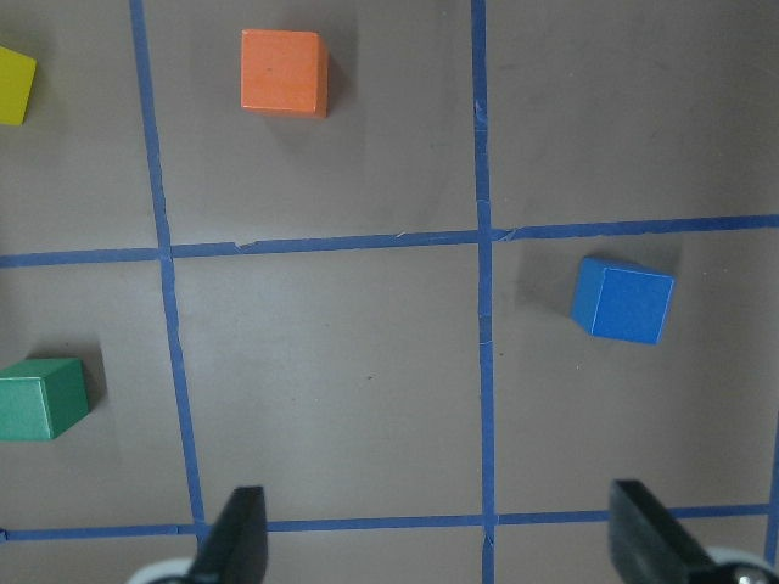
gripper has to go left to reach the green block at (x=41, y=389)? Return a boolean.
true
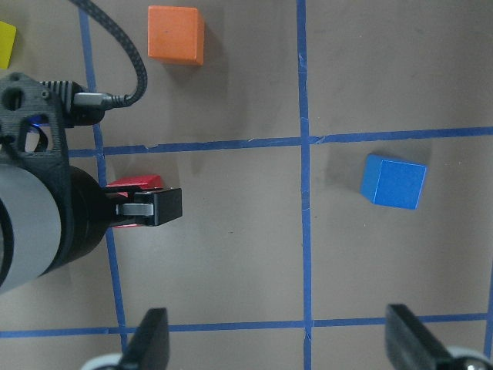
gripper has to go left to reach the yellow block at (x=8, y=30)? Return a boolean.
true
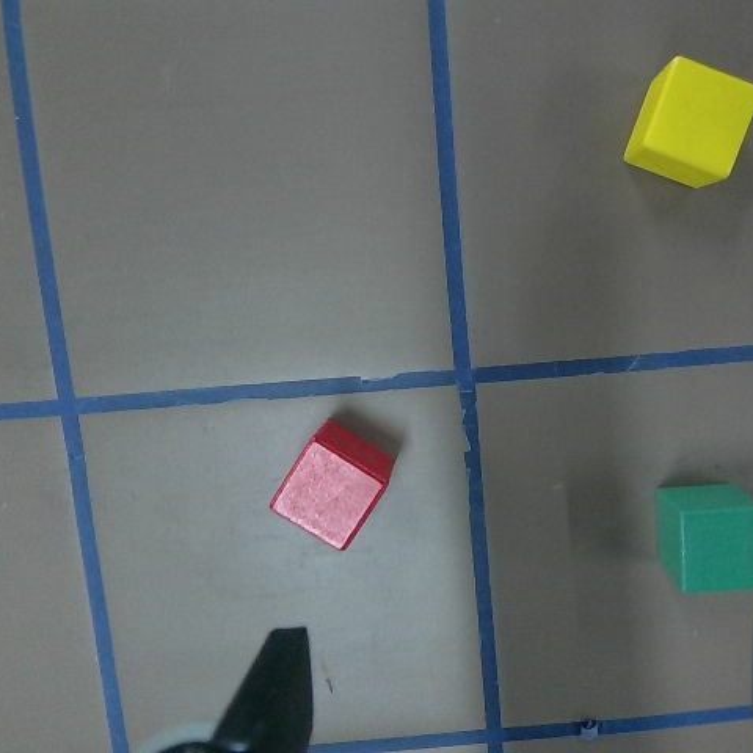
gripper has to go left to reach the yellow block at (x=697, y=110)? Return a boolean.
false
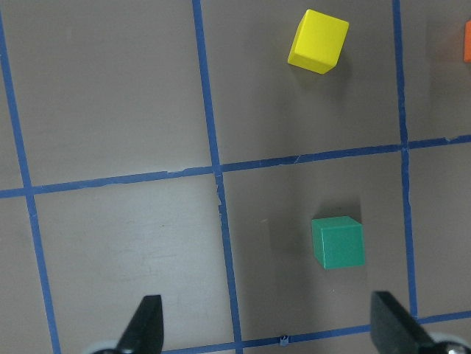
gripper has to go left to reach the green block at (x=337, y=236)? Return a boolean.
false
